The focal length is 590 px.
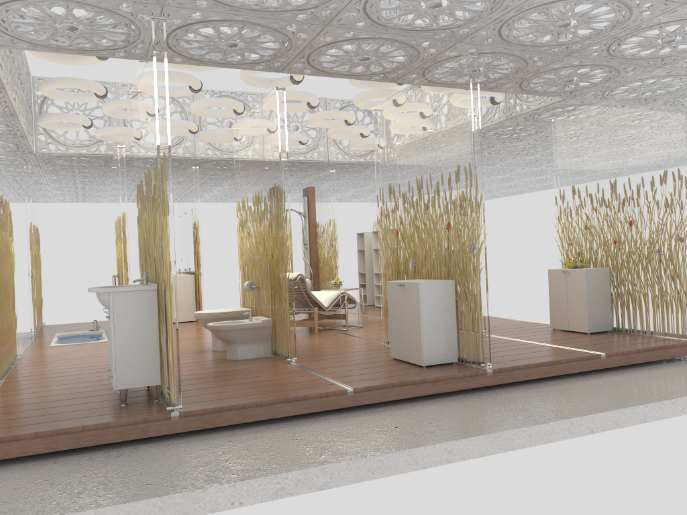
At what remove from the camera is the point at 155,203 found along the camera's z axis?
406cm

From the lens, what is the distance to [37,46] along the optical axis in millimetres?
4872

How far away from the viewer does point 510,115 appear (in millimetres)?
8322

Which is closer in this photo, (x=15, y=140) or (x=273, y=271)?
(x=273, y=271)

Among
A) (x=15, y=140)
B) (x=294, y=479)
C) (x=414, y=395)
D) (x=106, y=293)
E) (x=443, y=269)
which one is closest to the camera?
(x=294, y=479)

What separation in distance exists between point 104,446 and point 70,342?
16.8ft

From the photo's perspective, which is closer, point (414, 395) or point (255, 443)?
point (255, 443)

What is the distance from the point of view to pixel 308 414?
434 centimetres

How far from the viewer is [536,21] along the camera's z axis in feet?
15.6

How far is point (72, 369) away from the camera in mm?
5770

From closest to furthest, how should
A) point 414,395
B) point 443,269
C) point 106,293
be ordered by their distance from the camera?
point 106,293
point 414,395
point 443,269

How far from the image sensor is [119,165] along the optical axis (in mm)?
7932

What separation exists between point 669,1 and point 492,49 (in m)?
1.42

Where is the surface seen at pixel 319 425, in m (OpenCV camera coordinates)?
(-0.16, 1.14, 4.03)

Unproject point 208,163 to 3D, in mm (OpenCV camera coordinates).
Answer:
(-2481, -1718, 10919)

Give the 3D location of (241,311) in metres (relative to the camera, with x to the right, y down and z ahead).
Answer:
(-1.13, 0.60, 6.61)

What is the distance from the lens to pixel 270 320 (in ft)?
19.5

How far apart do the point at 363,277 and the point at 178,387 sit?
8439 millimetres

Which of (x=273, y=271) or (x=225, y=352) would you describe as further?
(x=225, y=352)

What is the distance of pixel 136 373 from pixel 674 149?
214 inches

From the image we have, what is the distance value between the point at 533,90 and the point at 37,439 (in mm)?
5987

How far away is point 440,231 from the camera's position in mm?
5381

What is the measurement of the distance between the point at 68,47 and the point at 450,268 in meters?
3.71
